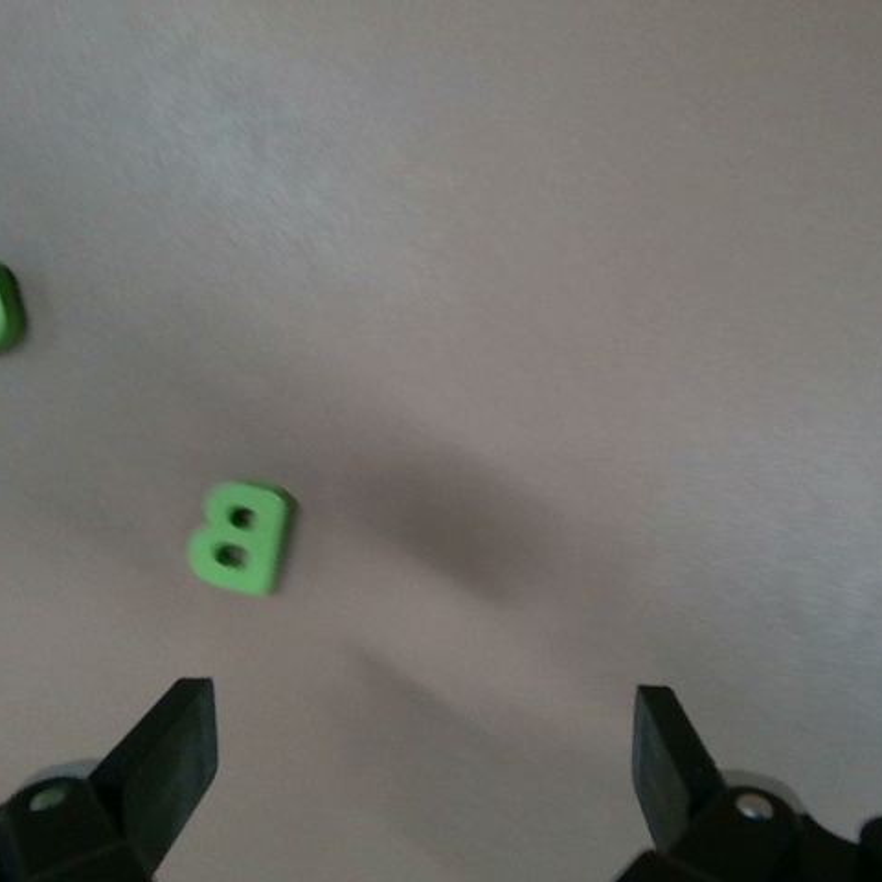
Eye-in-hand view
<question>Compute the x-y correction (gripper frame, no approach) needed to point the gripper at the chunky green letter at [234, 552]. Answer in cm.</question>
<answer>6.1 to the left, 2.7 up</answer>
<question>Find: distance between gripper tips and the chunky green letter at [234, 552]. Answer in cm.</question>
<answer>8.4</answer>
